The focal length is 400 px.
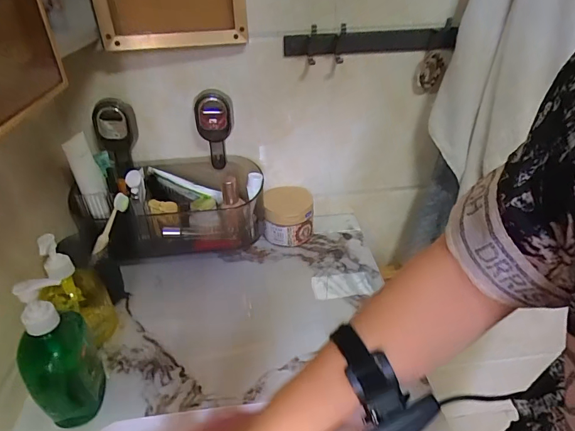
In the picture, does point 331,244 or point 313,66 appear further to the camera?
point 331,244

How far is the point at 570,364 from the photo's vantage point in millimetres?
277

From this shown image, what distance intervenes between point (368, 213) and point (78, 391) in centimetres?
59.6

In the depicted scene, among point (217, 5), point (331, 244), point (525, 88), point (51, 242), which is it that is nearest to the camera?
point (51, 242)

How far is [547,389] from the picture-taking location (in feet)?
1.271

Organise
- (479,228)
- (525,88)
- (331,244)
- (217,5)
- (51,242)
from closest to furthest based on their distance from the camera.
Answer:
(479,228) → (51,242) → (525,88) → (217,5) → (331,244)

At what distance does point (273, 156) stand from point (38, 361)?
1.582 feet

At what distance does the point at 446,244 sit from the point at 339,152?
0.450 meters

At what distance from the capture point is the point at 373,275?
67.1 cm

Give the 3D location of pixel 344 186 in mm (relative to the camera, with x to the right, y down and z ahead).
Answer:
(116, -59, 802)

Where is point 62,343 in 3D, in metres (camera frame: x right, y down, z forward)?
(-0.249, 0.142, 0.441)

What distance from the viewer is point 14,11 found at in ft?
1.152

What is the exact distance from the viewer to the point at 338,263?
27.67 inches

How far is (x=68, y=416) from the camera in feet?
1.472

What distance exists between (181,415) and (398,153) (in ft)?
1.892

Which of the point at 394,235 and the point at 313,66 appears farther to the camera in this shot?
the point at 394,235

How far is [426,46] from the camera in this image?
660 mm

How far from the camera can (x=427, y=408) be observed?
0.338m

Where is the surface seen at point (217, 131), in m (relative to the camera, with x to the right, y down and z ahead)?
(-0.123, -0.147, 0.699)

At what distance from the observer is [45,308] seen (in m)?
0.408

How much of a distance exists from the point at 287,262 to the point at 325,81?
319 mm

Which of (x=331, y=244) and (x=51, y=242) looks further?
(x=331, y=244)

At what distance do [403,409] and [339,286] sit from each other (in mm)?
322
